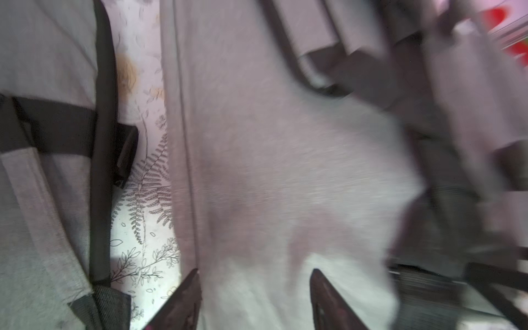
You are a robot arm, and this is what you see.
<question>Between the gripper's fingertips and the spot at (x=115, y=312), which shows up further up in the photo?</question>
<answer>The gripper's fingertips</answer>
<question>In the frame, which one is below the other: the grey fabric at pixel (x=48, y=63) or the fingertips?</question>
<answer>The fingertips</answer>
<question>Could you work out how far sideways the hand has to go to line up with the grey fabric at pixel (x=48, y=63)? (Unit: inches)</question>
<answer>6.4 inches to the left</answer>
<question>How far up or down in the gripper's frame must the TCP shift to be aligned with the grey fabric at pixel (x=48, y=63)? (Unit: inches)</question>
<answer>3.6 inches up</answer>
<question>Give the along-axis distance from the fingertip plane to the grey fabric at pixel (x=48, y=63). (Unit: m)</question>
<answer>About 0.097 metres</answer>
